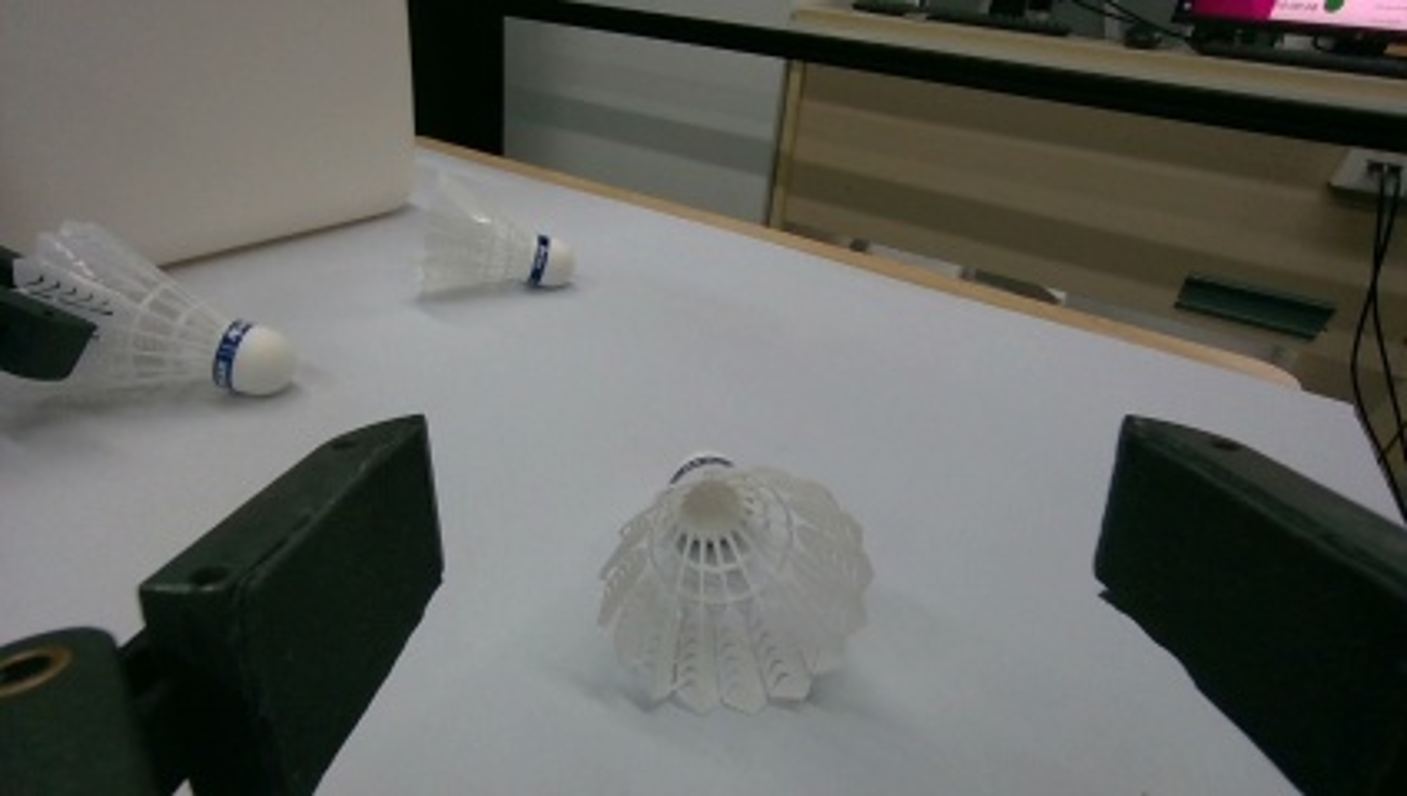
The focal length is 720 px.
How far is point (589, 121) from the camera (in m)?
1.70
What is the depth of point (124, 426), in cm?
24.7
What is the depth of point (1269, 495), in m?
0.07
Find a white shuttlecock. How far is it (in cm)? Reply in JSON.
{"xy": [735, 575], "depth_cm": 21.0}
